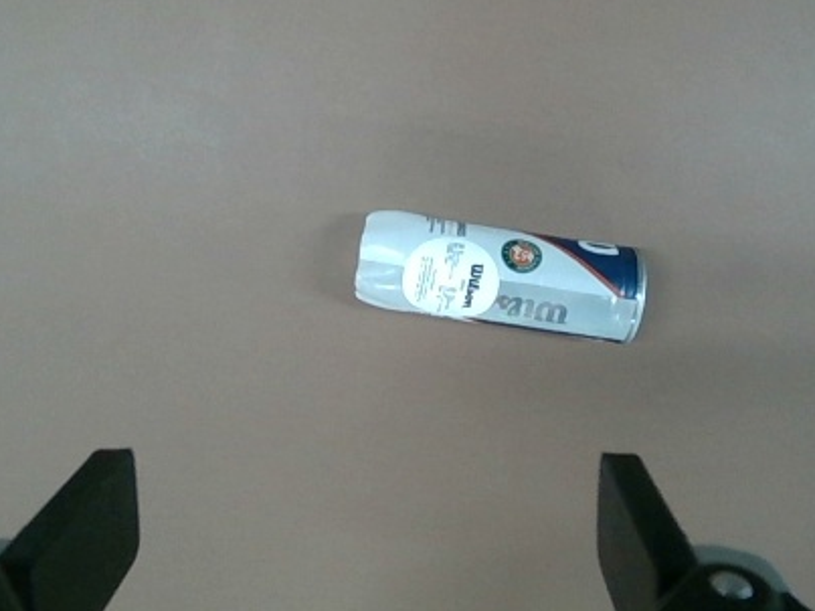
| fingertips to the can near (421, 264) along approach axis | 411mm |
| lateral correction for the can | Right |
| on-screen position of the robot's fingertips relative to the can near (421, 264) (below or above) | Below |
